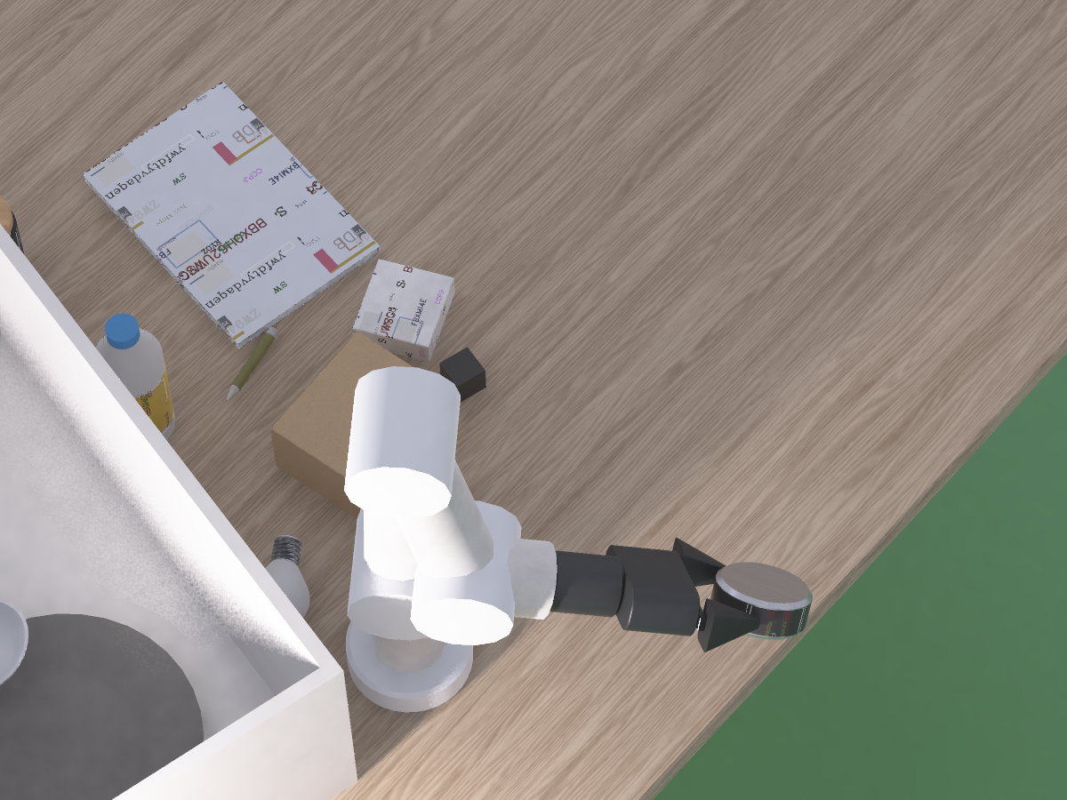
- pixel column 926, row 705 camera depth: 4.40m
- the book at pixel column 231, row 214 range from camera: 3.66m
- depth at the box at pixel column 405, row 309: 3.58m
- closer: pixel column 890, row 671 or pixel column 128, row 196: pixel column 128, row 196
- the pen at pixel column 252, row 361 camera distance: 3.58m
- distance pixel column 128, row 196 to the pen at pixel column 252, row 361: 0.22m
